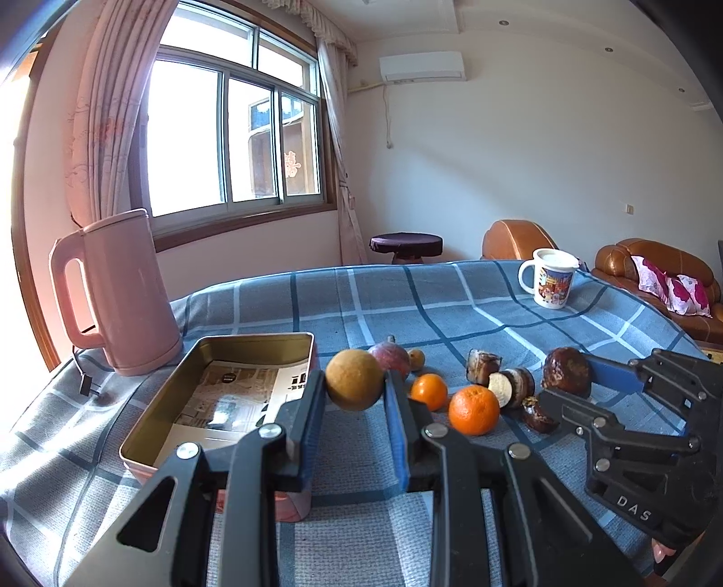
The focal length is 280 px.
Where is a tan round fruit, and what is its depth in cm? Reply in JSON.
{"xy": [355, 378], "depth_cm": 10.8}
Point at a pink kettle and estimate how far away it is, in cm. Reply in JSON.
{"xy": [139, 337], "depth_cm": 30.4}
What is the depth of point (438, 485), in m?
0.061
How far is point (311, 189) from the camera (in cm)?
220.5
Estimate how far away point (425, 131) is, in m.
2.090
